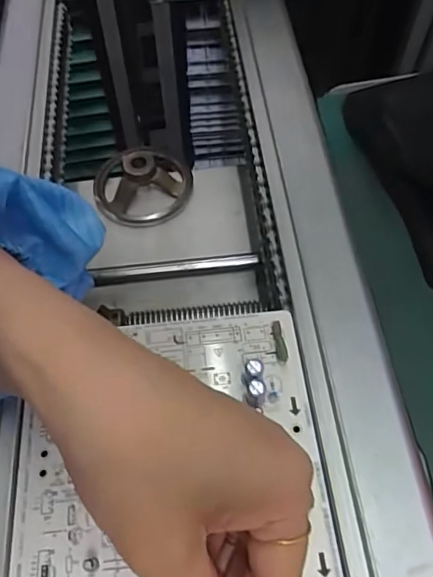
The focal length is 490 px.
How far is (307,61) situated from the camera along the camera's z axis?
1.955ft

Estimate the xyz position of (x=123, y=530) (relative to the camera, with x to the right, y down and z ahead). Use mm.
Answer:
(-29, 77, 153)

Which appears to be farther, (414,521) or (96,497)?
(414,521)

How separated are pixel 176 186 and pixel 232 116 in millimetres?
233

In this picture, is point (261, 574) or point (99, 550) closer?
point (261, 574)

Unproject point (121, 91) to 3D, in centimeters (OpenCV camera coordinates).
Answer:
(-13.5, -27.9, 69.7)

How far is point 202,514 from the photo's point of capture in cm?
15.5

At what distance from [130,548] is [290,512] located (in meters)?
0.053

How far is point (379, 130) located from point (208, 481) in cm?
25.8

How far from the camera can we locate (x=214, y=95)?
2.035 ft

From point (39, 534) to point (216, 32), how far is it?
0.535 metres

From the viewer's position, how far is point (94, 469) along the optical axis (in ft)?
0.488

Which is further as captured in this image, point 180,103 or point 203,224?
point 180,103

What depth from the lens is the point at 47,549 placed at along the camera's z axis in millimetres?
235

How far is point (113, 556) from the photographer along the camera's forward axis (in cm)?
23.3

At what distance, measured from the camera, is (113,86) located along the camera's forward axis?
0.694m

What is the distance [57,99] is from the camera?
40.6cm

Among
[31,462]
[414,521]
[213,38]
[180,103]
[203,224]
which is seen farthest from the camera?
[180,103]

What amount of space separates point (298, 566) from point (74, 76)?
680 millimetres

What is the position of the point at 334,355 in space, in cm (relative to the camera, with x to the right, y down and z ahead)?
(6.4, 3.7, 27.0)

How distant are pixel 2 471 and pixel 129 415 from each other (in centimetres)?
14.0

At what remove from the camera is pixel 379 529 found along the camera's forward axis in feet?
0.742

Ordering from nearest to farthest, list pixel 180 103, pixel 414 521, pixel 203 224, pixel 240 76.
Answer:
pixel 414 521 → pixel 240 76 → pixel 203 224 → pixel 180 103
